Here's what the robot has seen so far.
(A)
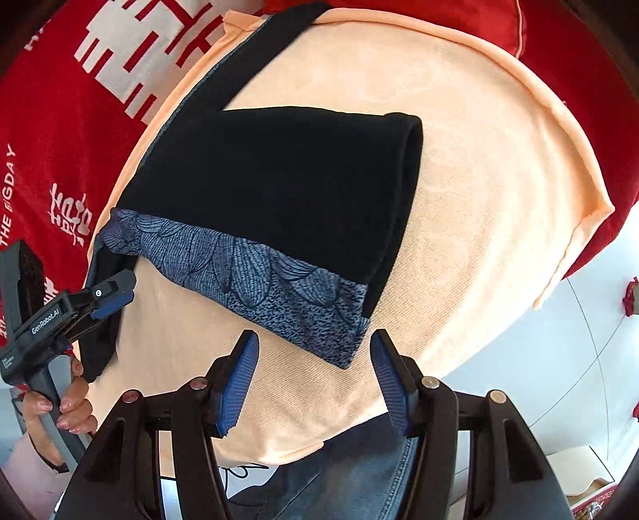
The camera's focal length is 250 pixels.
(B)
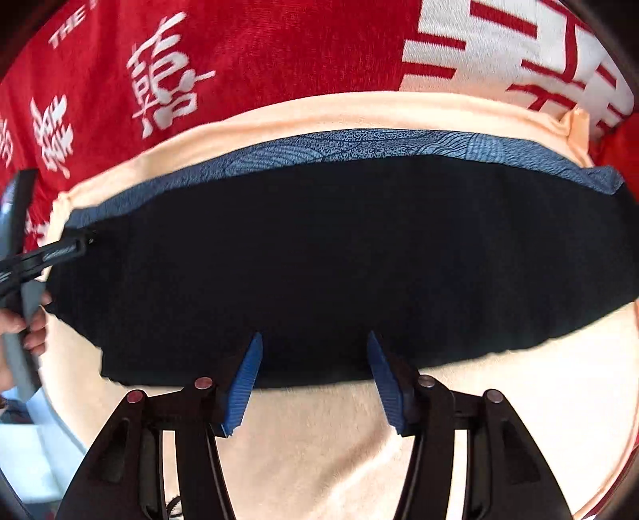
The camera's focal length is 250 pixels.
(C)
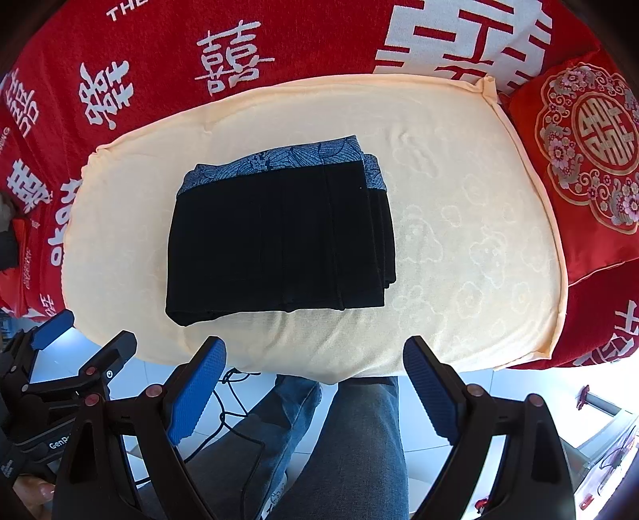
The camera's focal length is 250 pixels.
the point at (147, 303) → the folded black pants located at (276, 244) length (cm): 29
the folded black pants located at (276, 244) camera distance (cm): 25
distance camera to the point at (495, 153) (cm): 30
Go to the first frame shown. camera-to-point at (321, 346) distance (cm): 14
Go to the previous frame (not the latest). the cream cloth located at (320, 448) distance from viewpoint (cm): 11
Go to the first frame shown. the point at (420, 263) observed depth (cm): 13
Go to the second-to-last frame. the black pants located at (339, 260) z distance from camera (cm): 14
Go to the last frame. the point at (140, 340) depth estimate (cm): 35
